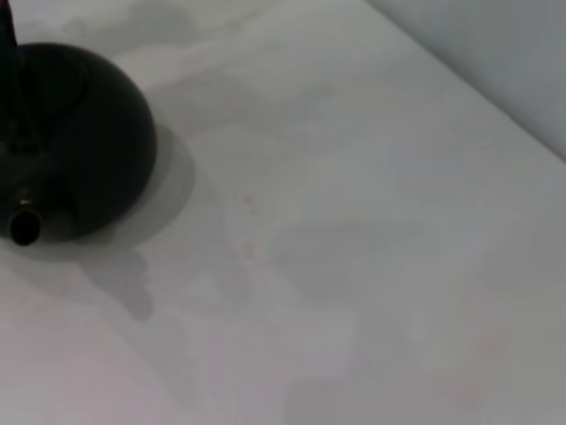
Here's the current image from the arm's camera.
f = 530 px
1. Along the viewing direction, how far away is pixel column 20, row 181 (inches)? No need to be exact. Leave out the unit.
11
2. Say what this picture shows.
A dark, rounded pot with a short spout sits on a pale surface, partly cut off by the left edge of the picture.
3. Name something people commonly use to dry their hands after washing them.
A towel
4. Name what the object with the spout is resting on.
A pale, whitish-grey surface
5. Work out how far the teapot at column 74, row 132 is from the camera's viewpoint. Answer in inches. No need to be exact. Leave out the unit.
11
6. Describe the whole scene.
The view looks down at a mostly bare, pale surface with soft grey shadows and a few faint pinkish marks. A dark, rounded vessel with a spout is at the left, partly out of frame. A grey edge or panel runs diagonally across the upper right corner, and the image is somewhat blurry.
